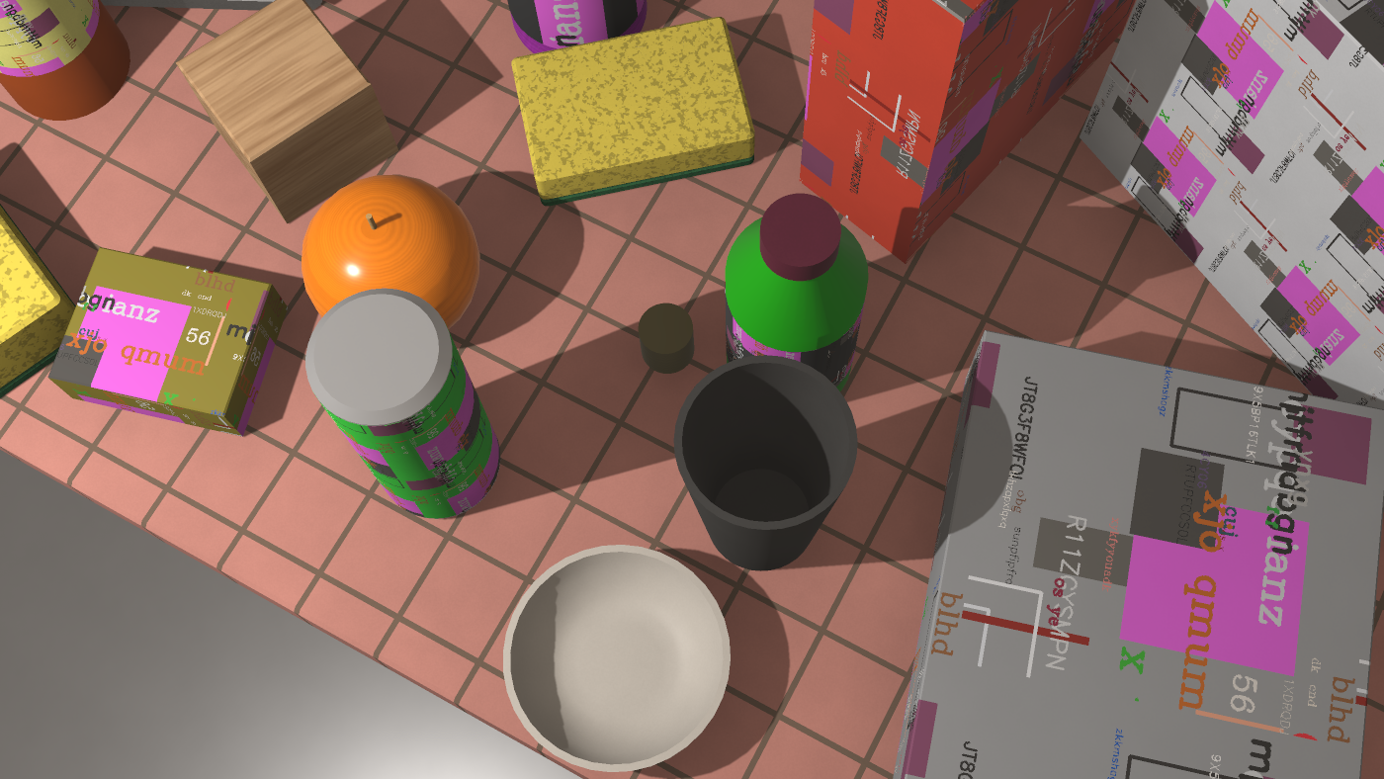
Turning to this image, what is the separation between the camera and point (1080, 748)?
585 mm

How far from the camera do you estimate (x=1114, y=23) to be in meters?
0.727

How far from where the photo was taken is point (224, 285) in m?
0.692

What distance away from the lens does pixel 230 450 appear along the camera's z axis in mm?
696

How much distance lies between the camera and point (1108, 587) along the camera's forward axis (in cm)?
60.5

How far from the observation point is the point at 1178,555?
609mm

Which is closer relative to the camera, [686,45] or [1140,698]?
[1140,698]

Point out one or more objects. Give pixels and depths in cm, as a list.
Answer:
- bottle (797, 288): 59.4 cm
- box (169, 341): 68.3 cm

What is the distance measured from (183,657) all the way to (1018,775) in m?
1.121

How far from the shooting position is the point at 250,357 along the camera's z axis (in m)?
0.686

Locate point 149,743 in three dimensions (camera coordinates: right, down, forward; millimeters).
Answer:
(-512, 334, 1489)

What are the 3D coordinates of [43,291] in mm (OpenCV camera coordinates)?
(-280, -42, 681)

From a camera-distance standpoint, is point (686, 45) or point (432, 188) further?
point (686, 45)

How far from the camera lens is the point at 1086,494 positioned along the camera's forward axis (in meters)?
0.618

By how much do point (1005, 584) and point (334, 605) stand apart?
281 millimetres

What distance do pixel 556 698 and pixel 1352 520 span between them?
12.73 inches

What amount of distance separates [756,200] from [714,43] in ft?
0.244
